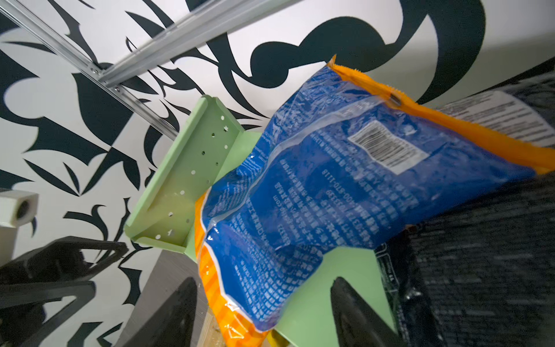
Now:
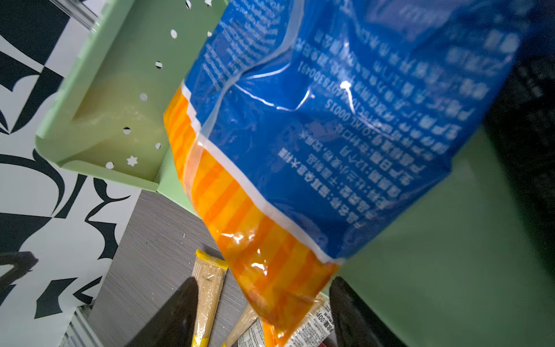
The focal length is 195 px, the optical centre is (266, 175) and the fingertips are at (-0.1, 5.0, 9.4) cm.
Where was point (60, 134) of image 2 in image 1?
[138, 221]
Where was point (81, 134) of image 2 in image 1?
[147, 219]
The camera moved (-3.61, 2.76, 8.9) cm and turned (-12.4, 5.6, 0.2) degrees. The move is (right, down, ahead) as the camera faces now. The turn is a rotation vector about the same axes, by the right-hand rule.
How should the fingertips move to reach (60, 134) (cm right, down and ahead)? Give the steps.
Match in image 1: (138, 221)
Lens distortion: small
With the camera's turn undone = (138, 221) rotated by (12.4, -5.6, -0.2) degrees = (113, 180)
Parallax in x = 113 - 60 = 53 px
Pixels from centre = 113 - 266 = -153 px
Depth = (focal length * move right - pixels from centre * move ahead) / parallax = (195 * (-3.61) - (-153) * 8.9) / 53 = (-703.95 - (-1361.7)) / 53 = 657.75 / 53 = 12.4 cm
Right of the camera = (x - centre x) * depth / focal length = (60 - 266) * 12.4 / 195 = -13.1 cm
Down from the camera = (y - centre y) * depth / focal length = (134 - 175) * 12.4 / 195 = -2.6 cm
From the fingertips = (right, down, depth) - fingertips = (-13.1, -2.6, 12.4) - (-0.1, 5.0, 9.4) = (-13.0, -7.6, 3.0) cm
Between the fingers? no
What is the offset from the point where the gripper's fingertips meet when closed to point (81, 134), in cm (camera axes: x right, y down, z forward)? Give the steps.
Match in image 1: (147, 219)
Lens distortion: small, but non-square pixels can throw off triangulation
Depth by eye ~ 13.4 cm
Right of the camera ~ -12.7 cm
Down from the camera ~ -2.6 cm
From the fingertips = (right, down, depth) - fingertips = (-12.7, -2.6, 13.4) - (-0.1, 5.0, 9.4) = (-12.6, -7.6, 4.0) cm
Between the fingers? no
